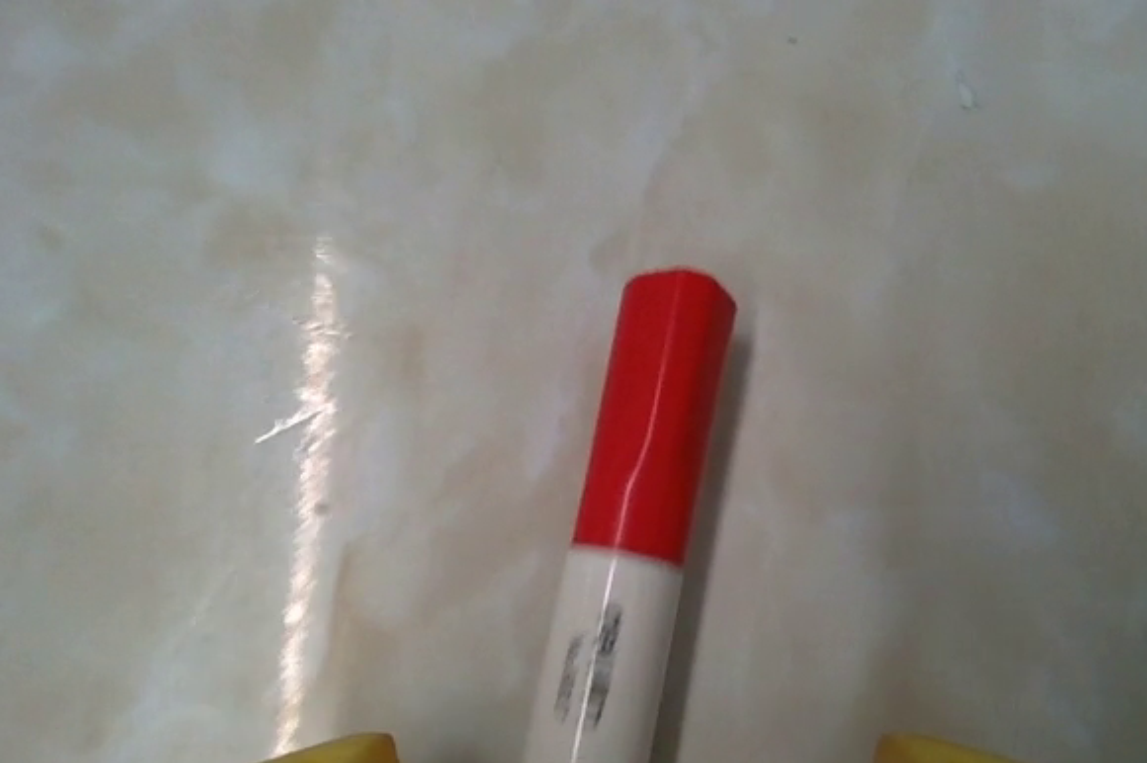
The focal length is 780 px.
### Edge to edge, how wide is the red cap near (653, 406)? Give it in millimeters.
approx. 15 mm

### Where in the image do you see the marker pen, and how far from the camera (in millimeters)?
(594, 752), 95 mm

